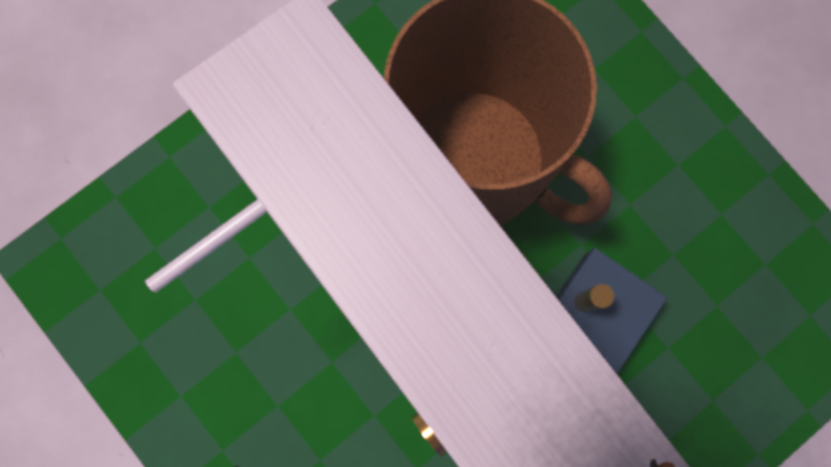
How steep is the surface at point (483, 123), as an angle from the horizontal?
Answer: 0 deg.
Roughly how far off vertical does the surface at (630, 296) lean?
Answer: 90 deg.
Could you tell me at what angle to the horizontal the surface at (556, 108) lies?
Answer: 88 deg.
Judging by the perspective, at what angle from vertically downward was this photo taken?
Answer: 11 deg.
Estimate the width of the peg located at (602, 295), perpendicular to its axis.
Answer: 11 millimetres.
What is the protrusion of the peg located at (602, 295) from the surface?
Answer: 34 millimetres.
